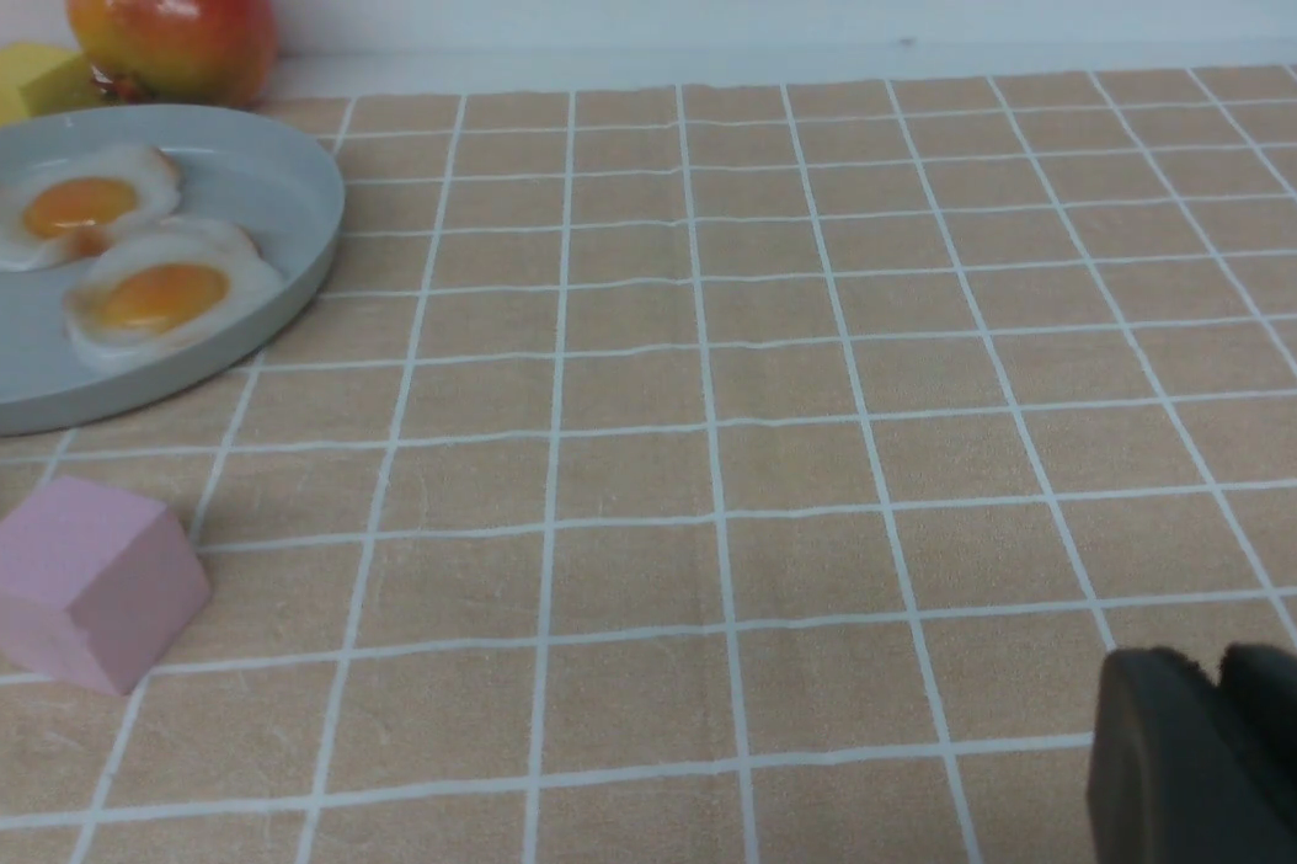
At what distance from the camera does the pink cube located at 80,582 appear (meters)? 0.252 meters
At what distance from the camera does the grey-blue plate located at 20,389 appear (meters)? 0.349 meters
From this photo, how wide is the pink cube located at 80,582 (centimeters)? 5.3 centimeters
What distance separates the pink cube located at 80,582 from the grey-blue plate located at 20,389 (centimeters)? 13.4 centimeters
